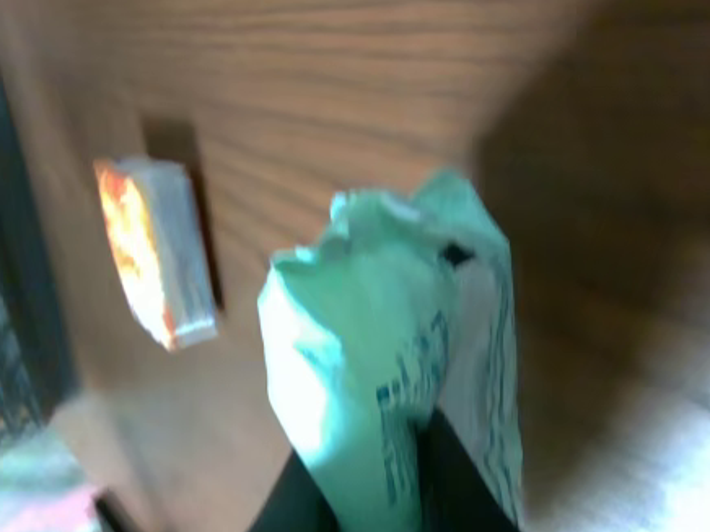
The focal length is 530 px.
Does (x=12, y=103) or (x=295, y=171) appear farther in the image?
(x=12, y=103)

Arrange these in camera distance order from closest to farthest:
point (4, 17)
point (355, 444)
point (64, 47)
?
point (355, 444) < point (64, 47) < point (4, 17)

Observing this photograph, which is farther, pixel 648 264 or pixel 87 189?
pixel 87 189

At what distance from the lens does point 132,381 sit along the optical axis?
39.2 cm

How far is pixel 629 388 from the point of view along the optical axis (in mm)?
108

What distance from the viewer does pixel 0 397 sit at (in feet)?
1.562

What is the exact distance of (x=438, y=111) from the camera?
123 mm

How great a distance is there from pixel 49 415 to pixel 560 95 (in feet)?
1.873

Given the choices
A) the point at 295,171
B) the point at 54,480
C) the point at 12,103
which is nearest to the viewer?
the point at 295,171

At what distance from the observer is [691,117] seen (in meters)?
0.086

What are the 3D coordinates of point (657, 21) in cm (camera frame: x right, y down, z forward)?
(5.0, -4.0, 8.6)

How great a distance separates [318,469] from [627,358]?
7.3 centimetres

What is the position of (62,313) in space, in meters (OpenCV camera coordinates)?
(-0.276, 0.045, 0.501)

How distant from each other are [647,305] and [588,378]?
0.90 inches

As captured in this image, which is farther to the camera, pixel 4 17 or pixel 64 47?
pixel 4 17

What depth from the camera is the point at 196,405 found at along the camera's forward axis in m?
0.306

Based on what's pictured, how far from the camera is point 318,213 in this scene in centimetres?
16.7

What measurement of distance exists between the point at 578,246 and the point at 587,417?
0.131 ft

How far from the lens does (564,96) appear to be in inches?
3.95

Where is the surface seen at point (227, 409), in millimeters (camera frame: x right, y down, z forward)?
(-66, 74, 274)

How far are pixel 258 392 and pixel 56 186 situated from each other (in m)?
0.258

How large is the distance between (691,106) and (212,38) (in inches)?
6.01

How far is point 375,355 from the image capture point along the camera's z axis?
0.068 meters
